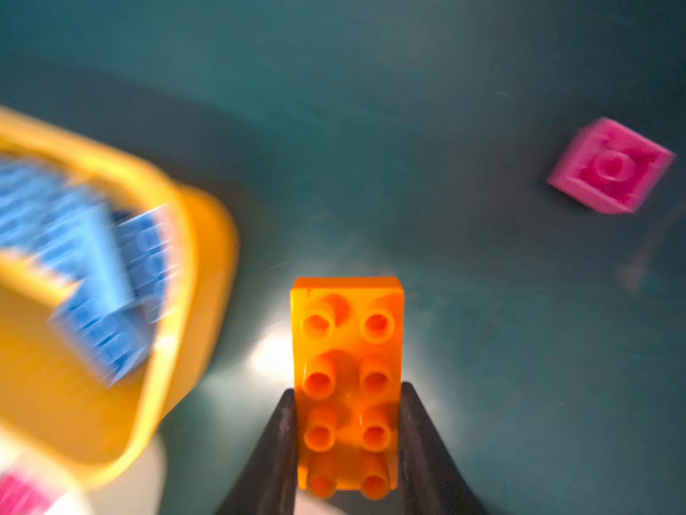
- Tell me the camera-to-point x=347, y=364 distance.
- 0.086 m
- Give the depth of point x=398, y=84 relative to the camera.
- 0.177 m
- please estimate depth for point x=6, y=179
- 0.212 m
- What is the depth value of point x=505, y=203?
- 0.173 m
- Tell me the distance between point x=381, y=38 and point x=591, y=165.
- 0.139 m
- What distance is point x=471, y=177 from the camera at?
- 0.175 m
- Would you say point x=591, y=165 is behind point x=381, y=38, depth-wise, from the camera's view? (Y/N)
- N
